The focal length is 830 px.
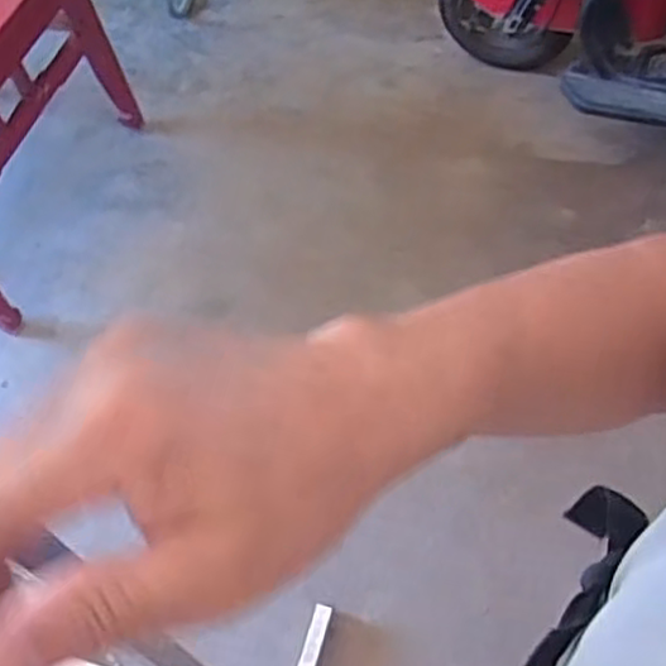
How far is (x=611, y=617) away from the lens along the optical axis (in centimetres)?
41.0

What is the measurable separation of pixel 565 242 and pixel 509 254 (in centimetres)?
13.5

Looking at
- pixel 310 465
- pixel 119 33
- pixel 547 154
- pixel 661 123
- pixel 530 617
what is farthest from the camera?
pixel 119 33

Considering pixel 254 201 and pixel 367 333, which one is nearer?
pixel 367 333

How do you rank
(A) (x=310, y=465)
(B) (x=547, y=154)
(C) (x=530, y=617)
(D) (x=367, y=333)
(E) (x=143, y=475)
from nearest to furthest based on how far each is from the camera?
(E) (x=143, y=475) → (A) (x=310, y=465) → (D) (x=367, y=333) → (C) (x=530, y=617) → (B) (x=547, y=154)

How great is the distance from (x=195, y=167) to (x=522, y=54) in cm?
86.6

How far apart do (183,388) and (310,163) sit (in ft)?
6.123

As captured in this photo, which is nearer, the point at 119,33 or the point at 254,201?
the point at 254,201

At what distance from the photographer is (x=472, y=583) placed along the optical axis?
1.375 metres

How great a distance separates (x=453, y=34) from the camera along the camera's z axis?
2.067 m

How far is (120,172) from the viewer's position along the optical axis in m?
2.088

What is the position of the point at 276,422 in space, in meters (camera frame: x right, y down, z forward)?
(-0.015, 0.024, 0.230)

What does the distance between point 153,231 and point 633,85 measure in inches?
45.02

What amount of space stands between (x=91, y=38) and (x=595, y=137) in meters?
1.209

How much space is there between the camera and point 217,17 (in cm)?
239.4

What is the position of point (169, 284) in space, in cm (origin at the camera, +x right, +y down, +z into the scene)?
(-37.1, -11.4, 189.6)

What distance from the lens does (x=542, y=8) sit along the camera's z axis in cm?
183.0

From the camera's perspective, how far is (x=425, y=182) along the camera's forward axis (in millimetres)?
1952

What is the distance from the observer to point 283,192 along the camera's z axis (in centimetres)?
198.8

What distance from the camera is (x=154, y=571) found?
0.210 metres

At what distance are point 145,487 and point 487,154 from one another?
185.2 cm

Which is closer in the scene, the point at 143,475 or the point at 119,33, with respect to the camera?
the point at 143,475

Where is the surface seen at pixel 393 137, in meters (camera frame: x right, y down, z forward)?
(0.151, -0.492, 2.031)
